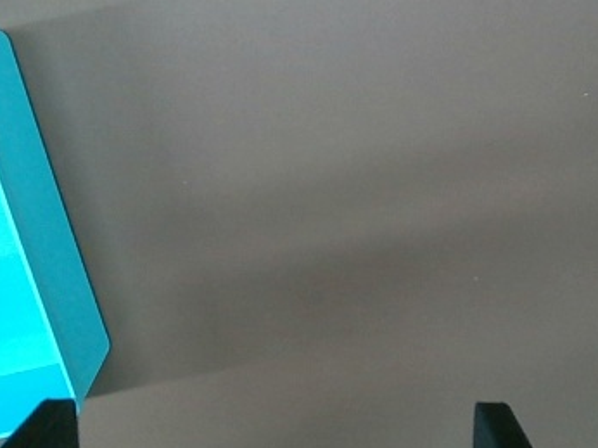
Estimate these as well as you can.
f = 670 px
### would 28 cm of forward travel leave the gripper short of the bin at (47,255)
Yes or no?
yes

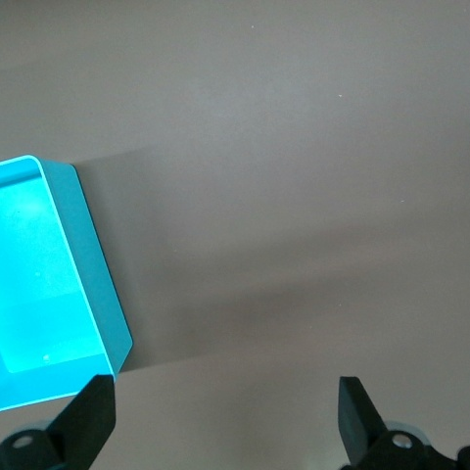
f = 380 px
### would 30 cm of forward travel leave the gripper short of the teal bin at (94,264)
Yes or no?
yes

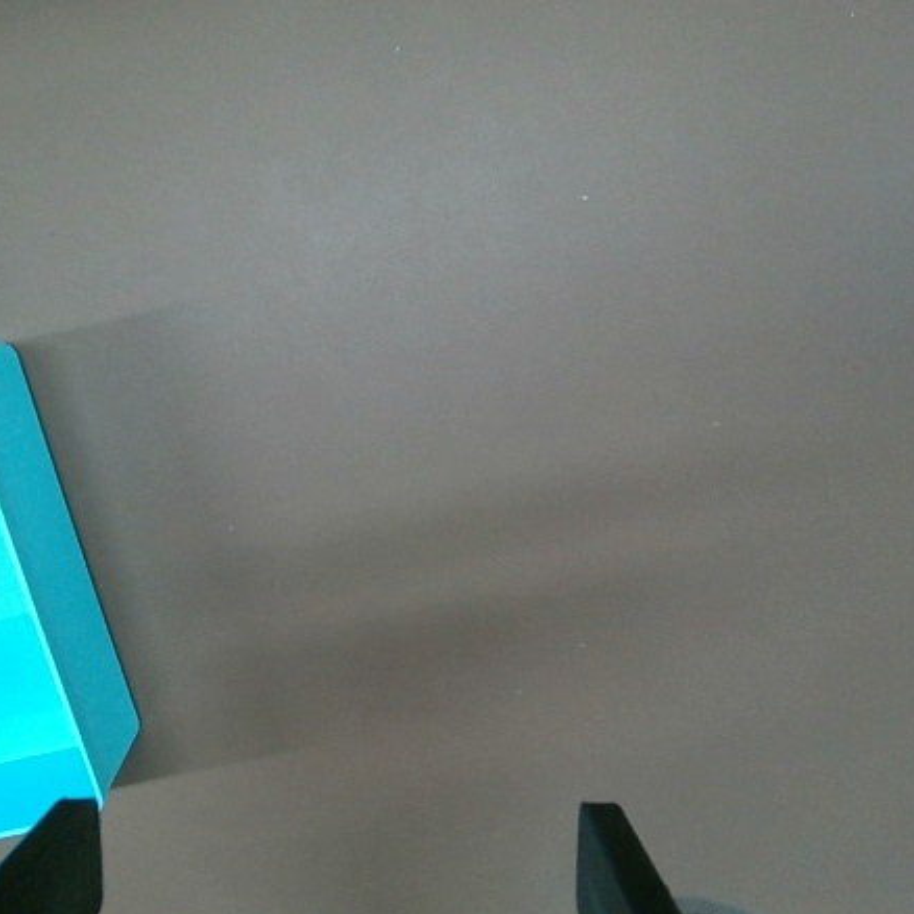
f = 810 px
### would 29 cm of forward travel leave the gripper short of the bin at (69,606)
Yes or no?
yes

